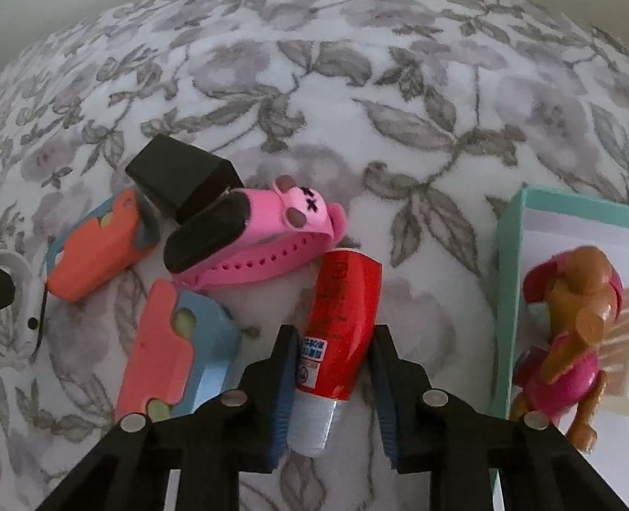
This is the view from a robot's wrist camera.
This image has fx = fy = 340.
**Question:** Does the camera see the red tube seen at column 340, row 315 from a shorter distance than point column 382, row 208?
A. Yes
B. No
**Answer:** A

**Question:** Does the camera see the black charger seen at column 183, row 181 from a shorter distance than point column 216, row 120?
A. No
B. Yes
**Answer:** B

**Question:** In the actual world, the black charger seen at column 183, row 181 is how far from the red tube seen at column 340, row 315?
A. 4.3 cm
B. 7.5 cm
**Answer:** B

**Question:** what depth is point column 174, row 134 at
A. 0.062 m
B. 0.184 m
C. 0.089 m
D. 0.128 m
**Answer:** B

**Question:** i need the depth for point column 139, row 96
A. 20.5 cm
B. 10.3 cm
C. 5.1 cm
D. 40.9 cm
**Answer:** A

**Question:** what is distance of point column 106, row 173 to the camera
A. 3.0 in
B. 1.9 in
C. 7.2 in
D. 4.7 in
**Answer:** C

